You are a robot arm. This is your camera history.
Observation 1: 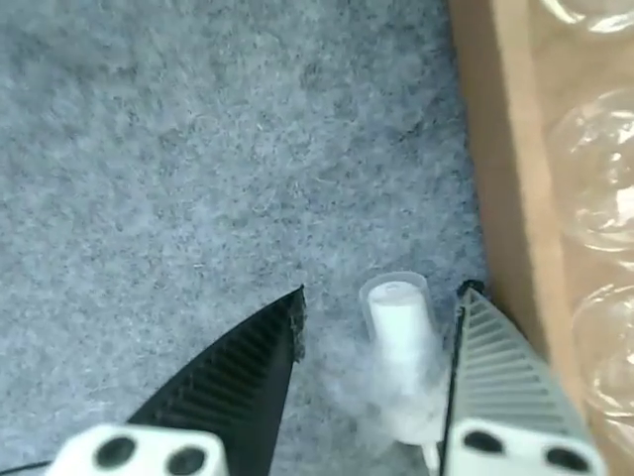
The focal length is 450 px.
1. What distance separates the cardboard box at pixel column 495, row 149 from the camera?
3.6 inches
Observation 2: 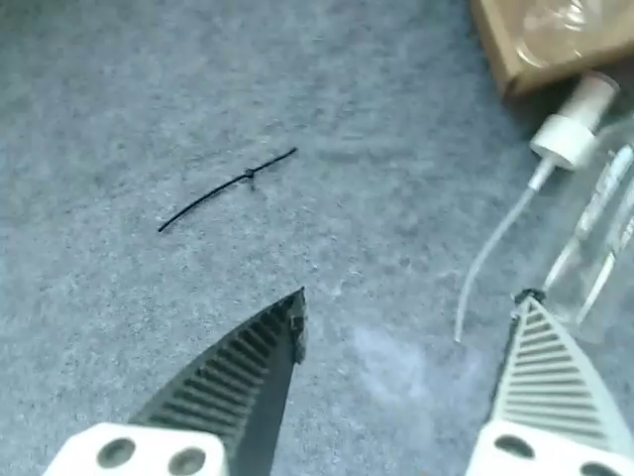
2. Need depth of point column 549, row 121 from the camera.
8.5 inches
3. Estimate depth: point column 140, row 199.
11.7 inches
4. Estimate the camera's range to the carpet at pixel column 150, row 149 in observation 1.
5.0 inches
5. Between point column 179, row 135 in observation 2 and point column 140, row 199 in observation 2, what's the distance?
2.0 inches
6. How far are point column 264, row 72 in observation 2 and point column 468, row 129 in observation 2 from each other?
4.8 inches
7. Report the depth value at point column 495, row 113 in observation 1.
3.4 inches
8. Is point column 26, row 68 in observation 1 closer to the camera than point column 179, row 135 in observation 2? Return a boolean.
true
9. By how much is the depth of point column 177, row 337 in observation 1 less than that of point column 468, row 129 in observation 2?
3.8 inches
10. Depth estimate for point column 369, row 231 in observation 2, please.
10.1 inches
